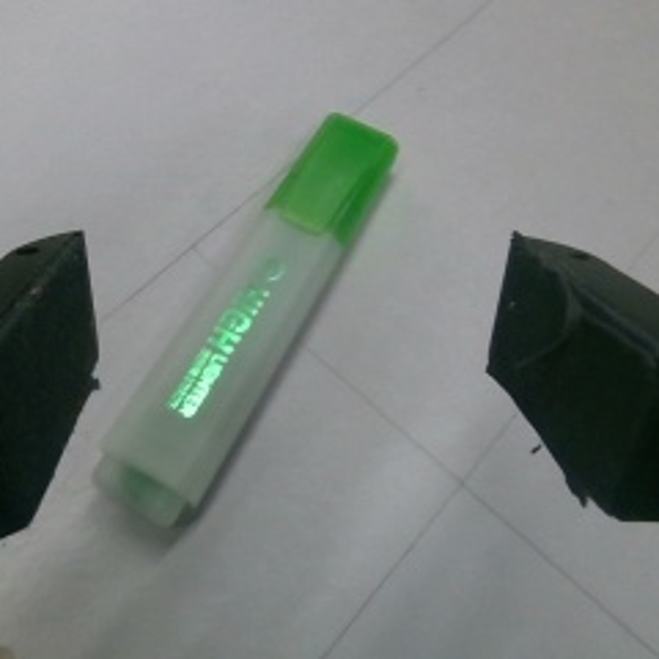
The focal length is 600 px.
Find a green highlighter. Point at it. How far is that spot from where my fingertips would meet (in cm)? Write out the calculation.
Where the fingertips would meet: pixel (281, 303), depth ≈ 10.8 cm
Green highlighter: pixel (251, 330), depth ≈ 14.0 cm
Forward = object depth - fingertip depth = 14.0 - 10.8 = 3.2 cm
Right of the fingertips ≈ -0.6 cm
Down from the fingertips ≈ 0.5 cm
Total distance = √(forward² + right² + down²) = √(3.2² + (-0.6)² + 0.5²) = 3.3 cm
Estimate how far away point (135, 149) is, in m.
0.179
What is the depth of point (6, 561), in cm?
13.1
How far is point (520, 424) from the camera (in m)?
0.147
